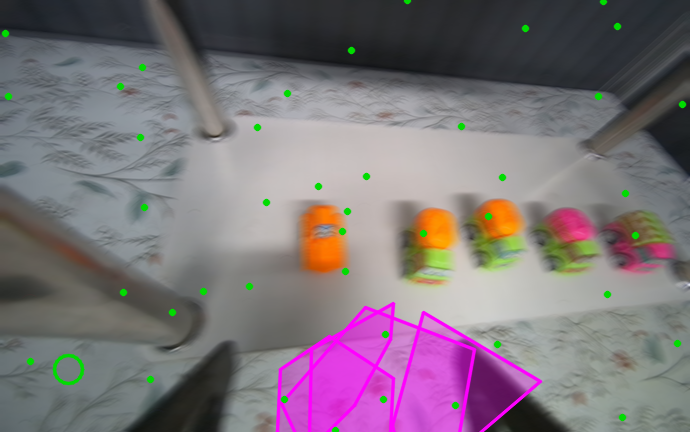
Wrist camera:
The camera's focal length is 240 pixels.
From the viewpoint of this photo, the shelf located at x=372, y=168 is 24.0 centimetres away.
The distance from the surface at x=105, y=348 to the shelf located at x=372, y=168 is 26.3 centimetres.
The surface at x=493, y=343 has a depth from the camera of 24.7 centimetres.
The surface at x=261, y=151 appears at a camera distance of 22.5 centimetres.
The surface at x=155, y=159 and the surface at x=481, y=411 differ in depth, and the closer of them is the surface at x=481, y=411.
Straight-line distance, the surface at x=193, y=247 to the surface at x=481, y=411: 18.6 centimetres.
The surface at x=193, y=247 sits 17.5 centimetres from the camera.
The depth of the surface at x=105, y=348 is 19.1 centimetres.
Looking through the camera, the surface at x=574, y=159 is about 30.4 centimetres away.
